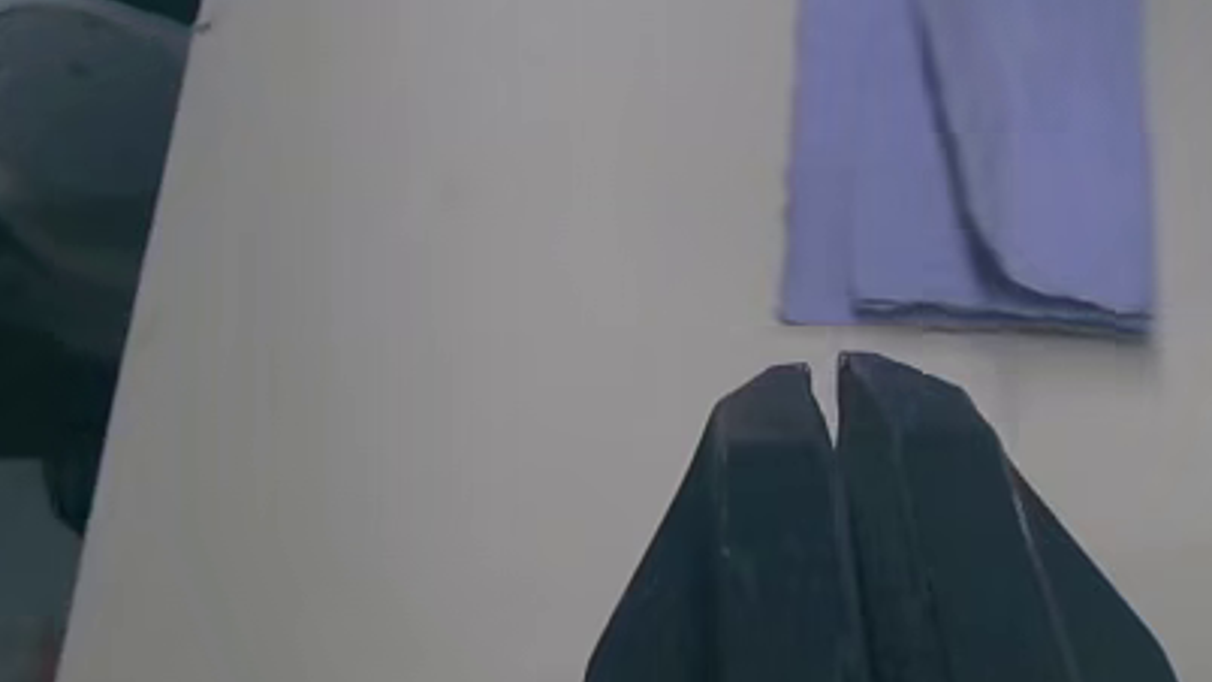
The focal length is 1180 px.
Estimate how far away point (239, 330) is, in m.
0.134
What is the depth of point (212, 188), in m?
0.143
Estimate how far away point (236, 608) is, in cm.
11.9
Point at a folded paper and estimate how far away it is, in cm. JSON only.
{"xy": [975, 95], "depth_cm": 14.5}
